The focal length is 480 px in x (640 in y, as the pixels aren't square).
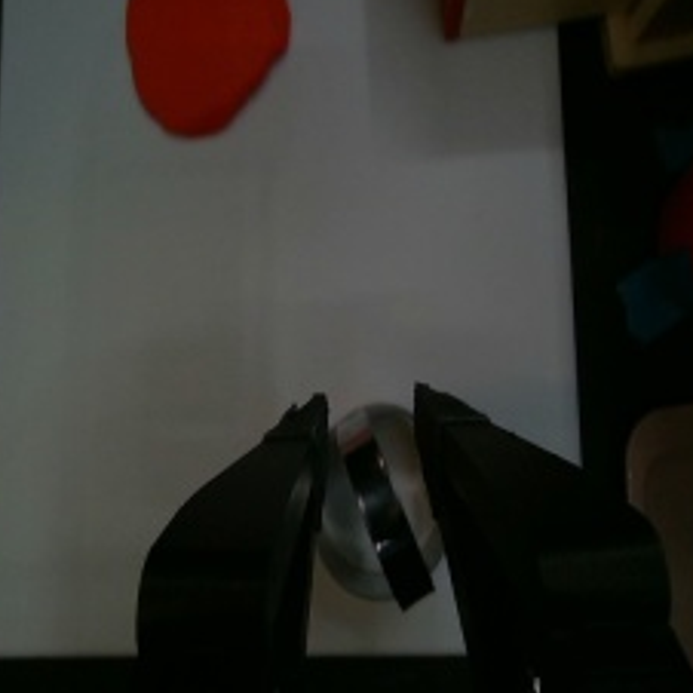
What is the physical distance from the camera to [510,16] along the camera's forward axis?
22.3 centimetres

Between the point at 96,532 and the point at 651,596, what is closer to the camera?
the point at 651,596

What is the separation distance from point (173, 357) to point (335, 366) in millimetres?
77

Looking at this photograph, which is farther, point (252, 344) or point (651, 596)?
point (252, 344)

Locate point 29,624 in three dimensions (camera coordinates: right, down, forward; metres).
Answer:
(-0.145, 0.095, 0.216)

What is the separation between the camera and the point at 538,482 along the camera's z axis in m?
0.09

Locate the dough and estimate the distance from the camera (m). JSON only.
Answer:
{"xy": [210, 41], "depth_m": 0.231}

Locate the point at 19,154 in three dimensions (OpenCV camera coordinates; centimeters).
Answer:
(-16.2, -7.1, 23.6)

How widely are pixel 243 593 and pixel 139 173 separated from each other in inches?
8.10

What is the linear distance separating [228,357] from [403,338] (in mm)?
82

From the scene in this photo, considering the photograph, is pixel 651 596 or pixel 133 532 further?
pixel 133 532

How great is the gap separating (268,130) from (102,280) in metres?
0.10

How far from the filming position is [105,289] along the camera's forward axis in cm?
22.9

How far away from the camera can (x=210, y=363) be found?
225 millimetres

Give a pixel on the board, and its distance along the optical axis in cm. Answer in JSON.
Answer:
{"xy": [139, 366], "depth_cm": 22.6}

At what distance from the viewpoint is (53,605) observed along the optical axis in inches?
8.53

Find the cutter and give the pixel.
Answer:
(372, 538)

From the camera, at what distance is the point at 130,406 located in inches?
8.82

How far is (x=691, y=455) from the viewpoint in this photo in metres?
0.21

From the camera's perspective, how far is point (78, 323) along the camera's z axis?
0.23m
